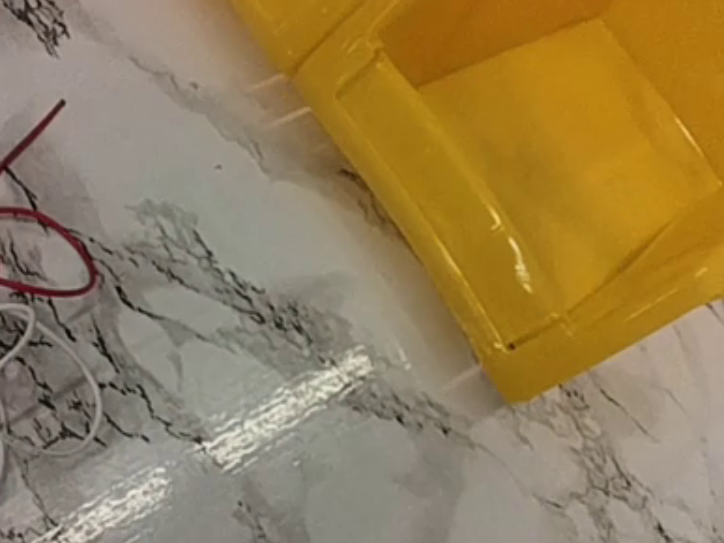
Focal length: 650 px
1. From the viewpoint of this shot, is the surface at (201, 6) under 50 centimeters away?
Yep.
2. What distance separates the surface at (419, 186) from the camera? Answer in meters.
0.18 meters.
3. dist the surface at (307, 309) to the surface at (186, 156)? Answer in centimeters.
7 centimeters.
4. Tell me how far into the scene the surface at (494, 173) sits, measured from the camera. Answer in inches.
9 inches.
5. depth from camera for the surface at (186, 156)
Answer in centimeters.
21 centimeters.
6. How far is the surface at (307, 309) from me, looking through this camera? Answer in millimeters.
200 millimeters.
